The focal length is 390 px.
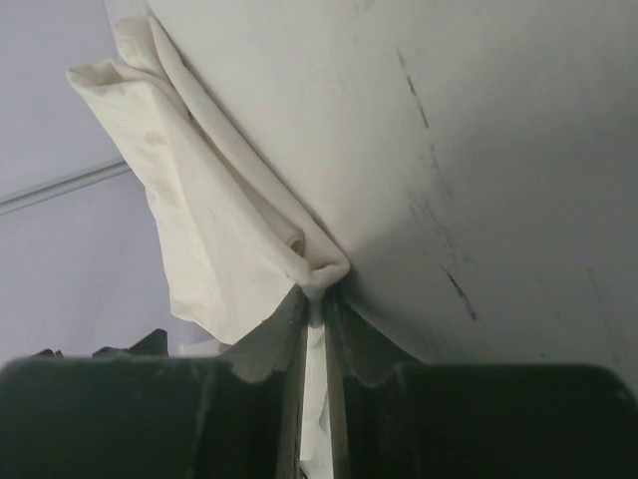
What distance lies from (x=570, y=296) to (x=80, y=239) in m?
0.938

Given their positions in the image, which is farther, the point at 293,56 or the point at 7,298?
the point at 7,298

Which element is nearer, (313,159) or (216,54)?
(313,159)

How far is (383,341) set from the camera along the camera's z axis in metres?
0.089

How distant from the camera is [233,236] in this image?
18.7 cm

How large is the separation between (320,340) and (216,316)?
19.9 centimetres

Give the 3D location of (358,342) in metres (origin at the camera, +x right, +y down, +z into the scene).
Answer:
(0.009, 0.022, 0.089)

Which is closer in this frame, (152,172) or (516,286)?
(516,286)

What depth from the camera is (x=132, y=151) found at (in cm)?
25.9

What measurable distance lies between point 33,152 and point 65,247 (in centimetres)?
26.2

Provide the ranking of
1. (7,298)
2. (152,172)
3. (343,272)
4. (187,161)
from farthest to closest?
(7,298), (152,172), (187,161), (343,272)

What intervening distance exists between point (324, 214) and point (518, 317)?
0.071m

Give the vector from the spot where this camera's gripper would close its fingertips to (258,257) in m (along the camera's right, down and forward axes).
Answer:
(-0.025, -0.012, 0.020)

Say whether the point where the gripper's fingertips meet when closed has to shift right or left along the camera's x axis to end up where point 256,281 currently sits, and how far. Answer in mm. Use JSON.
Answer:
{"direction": "left", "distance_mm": 29}

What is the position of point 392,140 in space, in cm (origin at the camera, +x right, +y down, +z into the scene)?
(1.5, -2.2, 8.0)

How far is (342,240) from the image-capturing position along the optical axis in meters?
0.122

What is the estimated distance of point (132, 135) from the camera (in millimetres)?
248

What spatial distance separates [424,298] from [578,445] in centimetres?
6.6

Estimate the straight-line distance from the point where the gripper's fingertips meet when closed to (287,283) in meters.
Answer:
0.011

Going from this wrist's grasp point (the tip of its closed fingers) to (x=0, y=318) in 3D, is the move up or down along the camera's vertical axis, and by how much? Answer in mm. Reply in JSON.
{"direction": "down", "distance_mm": 128}

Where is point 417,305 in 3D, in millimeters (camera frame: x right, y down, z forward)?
(25, 15, 98)

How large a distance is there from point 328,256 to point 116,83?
0.182 metres

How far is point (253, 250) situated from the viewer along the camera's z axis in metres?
0.170

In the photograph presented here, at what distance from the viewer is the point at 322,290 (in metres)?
0.128

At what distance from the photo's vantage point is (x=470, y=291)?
0.256 feet

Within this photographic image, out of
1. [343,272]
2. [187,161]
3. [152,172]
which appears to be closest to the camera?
[343,272]

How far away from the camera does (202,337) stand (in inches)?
33.68
